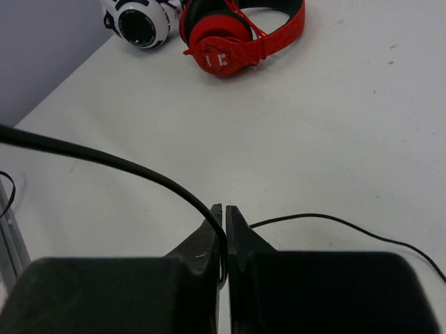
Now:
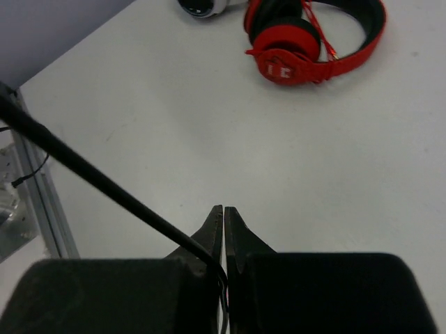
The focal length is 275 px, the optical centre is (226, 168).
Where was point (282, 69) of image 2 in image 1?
[219, 57]
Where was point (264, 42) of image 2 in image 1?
[196, 37]
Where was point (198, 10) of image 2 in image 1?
[143, 41]
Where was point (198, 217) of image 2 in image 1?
[163, 216]
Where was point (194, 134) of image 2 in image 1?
[152, 142]
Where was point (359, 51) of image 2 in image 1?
[286, 23]
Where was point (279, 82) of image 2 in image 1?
[222, 73]
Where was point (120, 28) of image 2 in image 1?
[80, 78]
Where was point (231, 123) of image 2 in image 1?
[186, 122]
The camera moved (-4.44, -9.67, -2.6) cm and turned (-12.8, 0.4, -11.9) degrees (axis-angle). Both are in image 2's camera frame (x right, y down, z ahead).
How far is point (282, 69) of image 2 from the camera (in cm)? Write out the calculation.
Same point in image 1: (219, 57)
Lens distortion: small
Without the rotation = (219, 57) rotated by (12.8, -0.4, 11.9) degrees = (249, -22)
Parallax in y = -22 - 69 = -91 px
Pixels from centre = -22 - 168 = -190 px
Depth = (focal length * move down - pixels from centre * move ahead) / parallax = (275 * (-9.67) - (-190) * (-2.6)) / (-91) = (-2659.25 - 494) / (-91) = -3153.25 / (-91) = 34.7 cm
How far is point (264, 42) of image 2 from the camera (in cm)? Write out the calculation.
Same point in image 1: (196, 37)
Lens distortion: small
Without the rotation = (196, 37) rotated by (12.8, -0.4, 11.9) degrees = (228, -53)
Parallax in y = -53 - 42 = -95 px
Pixels from centre = -53 - 168 = -221 px
Depth = (focal length * move down - pixels from centre * move ahead) / parallax = (275 * (-9.67) - (-221) * (-2.6)) / (-95) = (-2659.25 - 574.6) / (-95) = -3233.85 / (-95) = 34.0 cm
